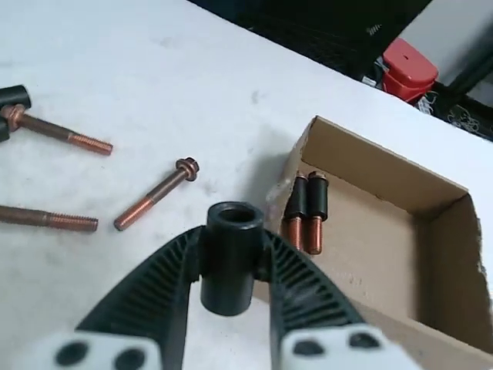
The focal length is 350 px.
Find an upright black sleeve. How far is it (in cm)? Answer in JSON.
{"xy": [229, 266], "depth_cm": 11.9}
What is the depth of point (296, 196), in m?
0.273
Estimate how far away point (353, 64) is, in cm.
51.1
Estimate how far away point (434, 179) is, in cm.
28.8
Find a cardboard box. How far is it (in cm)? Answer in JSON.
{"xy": [385, 165], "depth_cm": 29.5}
